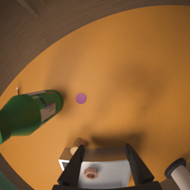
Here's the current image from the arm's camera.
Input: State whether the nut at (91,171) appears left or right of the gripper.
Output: left
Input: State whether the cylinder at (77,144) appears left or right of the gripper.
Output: left
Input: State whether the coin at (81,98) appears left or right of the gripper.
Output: left
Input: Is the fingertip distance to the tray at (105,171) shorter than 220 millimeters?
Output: yes
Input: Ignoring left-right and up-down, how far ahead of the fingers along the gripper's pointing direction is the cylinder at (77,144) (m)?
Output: 0.014 meters
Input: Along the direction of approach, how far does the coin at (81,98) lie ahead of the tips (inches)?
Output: 1.6 inches
